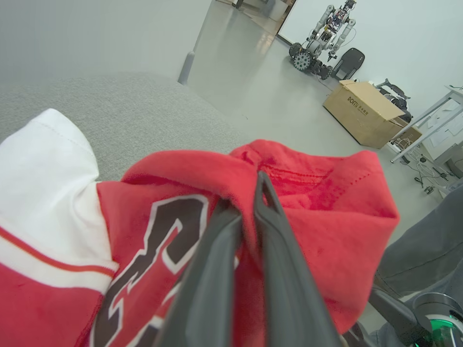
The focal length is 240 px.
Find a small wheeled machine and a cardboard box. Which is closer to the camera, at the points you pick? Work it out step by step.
Small wheeled machine: pixel (318, 44), depth ≈ 298.5 cm
Cardboard box: pixel (364, 113), depth ≈ 196.8 cm
Depths: 196.8 < 298.5
Answer: cardboard box
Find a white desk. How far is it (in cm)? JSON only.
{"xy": [461, 97], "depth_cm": 186.5}
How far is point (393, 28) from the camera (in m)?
3.085
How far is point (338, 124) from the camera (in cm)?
215.5
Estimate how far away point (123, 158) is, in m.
0.273
